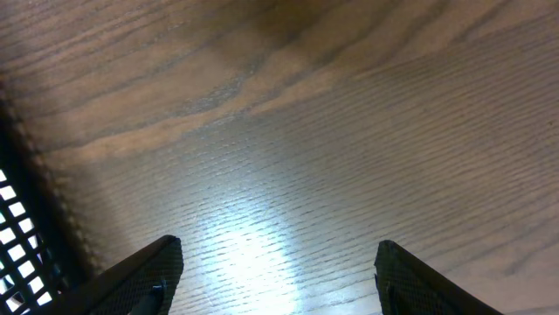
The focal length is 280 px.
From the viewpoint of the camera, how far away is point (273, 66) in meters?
0.189

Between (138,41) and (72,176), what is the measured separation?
0.110 meters

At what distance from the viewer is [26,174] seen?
7.98 inches

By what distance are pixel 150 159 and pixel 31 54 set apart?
10.4 centimetres

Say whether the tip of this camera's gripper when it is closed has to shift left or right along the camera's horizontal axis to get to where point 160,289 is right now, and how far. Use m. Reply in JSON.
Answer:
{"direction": "left", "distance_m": 0.034}

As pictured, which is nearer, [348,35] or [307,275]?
[348,35]

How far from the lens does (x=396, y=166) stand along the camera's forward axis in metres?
0.202

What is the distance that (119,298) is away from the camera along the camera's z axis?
2.37 inches

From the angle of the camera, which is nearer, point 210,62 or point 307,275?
point 210,62

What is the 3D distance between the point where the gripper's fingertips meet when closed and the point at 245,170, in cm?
11.4

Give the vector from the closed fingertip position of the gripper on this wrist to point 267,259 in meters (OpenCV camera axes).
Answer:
(-0.007, 0.045, 0.124)

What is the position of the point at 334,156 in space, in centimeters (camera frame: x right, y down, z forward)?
(4.1, 0.0, 20.1)

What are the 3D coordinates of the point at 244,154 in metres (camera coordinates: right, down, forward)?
(-0.023, -0.001, 0.202)

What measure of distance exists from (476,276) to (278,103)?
7.98 inches

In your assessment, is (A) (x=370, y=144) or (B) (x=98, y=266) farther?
(B) (x=98, y=266)

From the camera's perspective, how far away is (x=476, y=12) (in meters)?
0.180

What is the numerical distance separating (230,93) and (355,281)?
0.172m

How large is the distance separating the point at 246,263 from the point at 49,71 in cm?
19.5

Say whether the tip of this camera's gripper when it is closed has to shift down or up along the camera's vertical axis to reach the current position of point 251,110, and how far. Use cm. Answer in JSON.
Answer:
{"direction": "up", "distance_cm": 6.6}

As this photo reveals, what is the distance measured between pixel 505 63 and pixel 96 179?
0.296m

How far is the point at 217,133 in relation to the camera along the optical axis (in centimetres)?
19.9

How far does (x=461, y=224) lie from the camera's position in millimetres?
210

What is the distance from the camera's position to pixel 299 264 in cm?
21.9

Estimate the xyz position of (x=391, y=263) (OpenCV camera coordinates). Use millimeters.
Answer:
(34, 32, 84)

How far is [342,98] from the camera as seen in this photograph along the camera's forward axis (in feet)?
0.632
